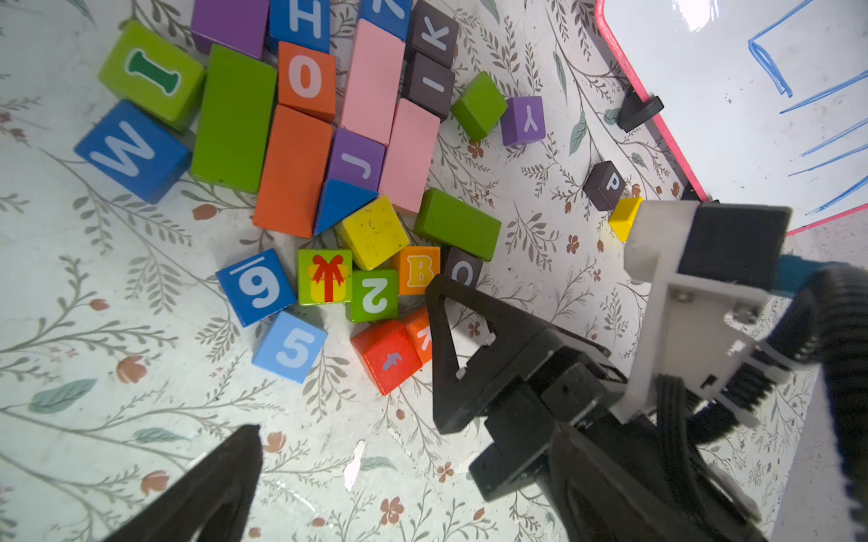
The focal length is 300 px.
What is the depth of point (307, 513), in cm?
19.1
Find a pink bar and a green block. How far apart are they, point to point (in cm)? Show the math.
Pink bar: at (414, 128), depth ≈ 18.9 cm
Green block: at (242, 80), depth ≈ 14.7 cm
Offset in the image plane ≈ 8.3 cm
Depth offset = 18.9 - 14.7 = 4.2 cm
Straight-line distance = sqrt(offset in the image plane^2 + depth offset^2) = sqrt(8.3^2 + 4.2^2) = 9.3 cm
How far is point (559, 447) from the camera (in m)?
0.09
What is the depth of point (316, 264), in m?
0.16
